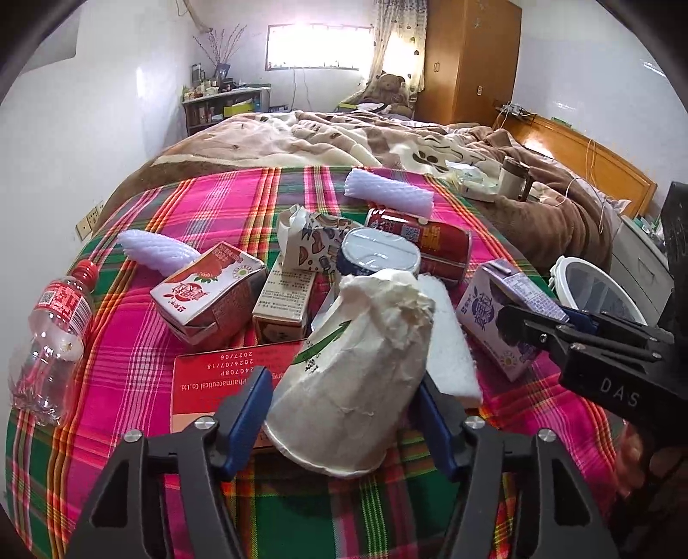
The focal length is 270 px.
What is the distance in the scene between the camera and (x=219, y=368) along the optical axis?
0.132m

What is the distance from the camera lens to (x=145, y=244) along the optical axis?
0.185 metres

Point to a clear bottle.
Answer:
(51, 340)

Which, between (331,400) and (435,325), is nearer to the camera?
(331,400)

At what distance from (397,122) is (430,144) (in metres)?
0.796

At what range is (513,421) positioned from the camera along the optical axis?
13.0 cm

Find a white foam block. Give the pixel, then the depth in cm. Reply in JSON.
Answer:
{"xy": [446, 340], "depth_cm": 15.0}

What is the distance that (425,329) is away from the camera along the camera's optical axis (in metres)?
0.093

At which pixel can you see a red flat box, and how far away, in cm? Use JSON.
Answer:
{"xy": [216, 383], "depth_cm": 12.6}

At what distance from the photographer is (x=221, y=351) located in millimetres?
140

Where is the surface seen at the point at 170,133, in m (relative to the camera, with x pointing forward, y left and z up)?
(1.395, 1.301, 1.284)

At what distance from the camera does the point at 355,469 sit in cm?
9.2

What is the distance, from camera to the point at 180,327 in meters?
0.130

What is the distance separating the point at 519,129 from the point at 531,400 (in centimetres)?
206.2

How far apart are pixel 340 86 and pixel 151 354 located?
2.718 metres

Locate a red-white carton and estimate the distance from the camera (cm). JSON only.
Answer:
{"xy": [206, 292], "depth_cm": 14.8}

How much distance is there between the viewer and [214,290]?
0.150m

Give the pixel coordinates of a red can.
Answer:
[419,241]

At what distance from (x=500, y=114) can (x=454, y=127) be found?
1.289ft

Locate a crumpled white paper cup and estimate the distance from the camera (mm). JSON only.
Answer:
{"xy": [357, 379], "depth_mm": 89}

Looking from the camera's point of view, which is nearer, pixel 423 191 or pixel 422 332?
pixel 422 332

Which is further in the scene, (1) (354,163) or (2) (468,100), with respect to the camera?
(2) (468,100)

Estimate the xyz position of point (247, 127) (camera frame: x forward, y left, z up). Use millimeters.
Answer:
(820, 367, 678)
